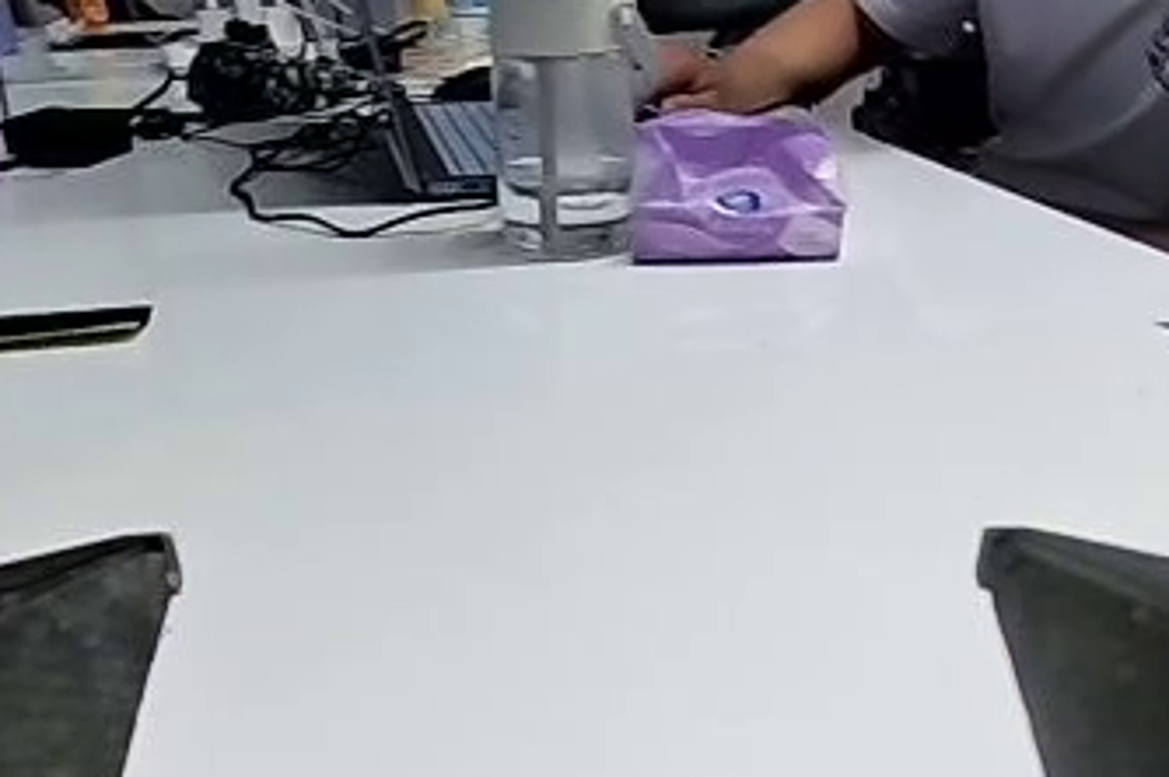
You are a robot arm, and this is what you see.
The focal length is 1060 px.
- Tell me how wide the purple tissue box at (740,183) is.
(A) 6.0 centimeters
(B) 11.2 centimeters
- B
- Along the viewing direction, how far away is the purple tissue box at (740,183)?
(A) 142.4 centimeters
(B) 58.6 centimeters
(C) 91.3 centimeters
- B
